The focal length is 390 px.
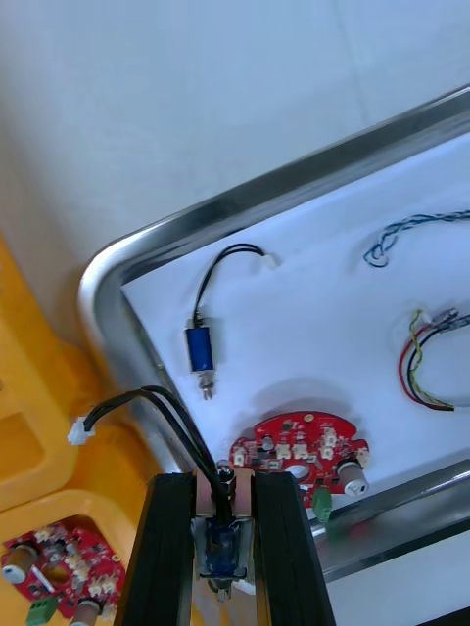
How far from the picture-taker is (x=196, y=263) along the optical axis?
0.218 meters

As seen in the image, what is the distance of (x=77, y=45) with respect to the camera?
0.188 metres

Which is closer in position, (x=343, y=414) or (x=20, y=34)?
(x=20, y=34)

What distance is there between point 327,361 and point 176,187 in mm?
138

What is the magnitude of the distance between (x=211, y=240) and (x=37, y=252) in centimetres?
9.7

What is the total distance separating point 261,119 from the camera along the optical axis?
20.2cm

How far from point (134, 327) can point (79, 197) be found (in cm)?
7.7

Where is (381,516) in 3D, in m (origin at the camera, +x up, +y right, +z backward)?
(-0.148, 0.108, -0.263)

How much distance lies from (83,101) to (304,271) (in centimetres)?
14.8

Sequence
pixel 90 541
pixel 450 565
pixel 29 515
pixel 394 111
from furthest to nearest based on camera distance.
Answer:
pixel 450 565 > pixel 90 541 > pixel 394 111 > pixel 29 515

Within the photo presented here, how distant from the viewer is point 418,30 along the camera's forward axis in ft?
0.642

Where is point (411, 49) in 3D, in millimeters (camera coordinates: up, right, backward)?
(132, 97, -197)

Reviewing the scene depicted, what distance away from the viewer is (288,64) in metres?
0.196

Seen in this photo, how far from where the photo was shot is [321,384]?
244mm

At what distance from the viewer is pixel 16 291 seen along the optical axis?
16.7cm

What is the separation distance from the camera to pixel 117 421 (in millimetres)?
241

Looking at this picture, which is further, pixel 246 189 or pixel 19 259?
pixel 19 259

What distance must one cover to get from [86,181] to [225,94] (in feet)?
0.283

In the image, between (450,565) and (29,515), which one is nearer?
(29,515)

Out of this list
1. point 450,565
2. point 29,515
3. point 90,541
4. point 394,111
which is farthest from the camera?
point 450,565

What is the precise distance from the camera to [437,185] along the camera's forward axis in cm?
21.5

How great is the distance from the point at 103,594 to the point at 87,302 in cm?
21.3

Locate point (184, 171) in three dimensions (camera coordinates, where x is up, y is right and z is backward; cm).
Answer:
(7.1, -2.2, -20.6)
